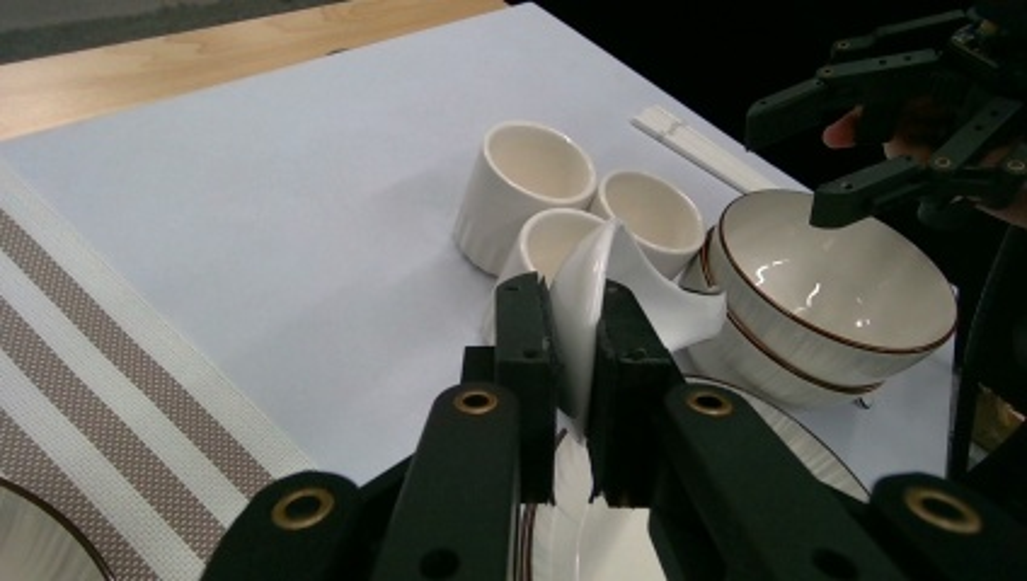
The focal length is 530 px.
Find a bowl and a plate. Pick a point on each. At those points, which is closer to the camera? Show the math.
Bowl: at (839, 294), depth ≈ 29.8 cm
Plate: at (587, 541), depth ≈ 21.7 cm
Compare the depths: 21.7 < 29.8
Closer to the camera: plate
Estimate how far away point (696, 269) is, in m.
0.276
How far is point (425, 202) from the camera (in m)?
0.326
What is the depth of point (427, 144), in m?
0.361
